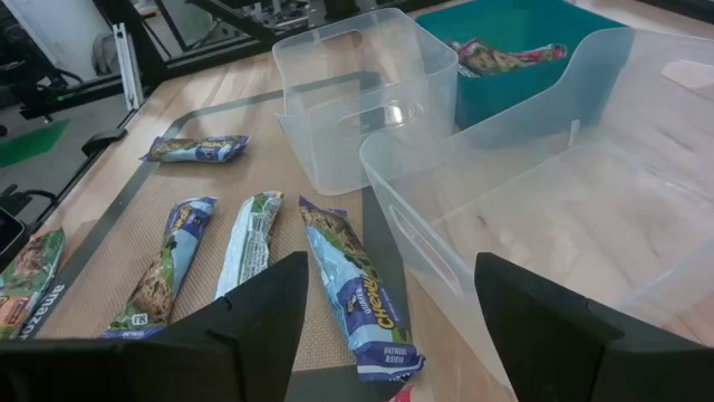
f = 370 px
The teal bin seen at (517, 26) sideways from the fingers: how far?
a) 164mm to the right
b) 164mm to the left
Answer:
a) 164mm to the right
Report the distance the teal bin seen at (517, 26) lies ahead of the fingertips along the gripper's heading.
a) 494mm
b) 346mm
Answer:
b) 346mm
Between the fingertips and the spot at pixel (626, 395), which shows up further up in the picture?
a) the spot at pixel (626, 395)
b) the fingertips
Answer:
b) the fingertips
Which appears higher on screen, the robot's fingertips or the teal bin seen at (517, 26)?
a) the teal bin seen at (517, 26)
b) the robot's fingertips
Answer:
a) the teal bin seen at (517, 26)
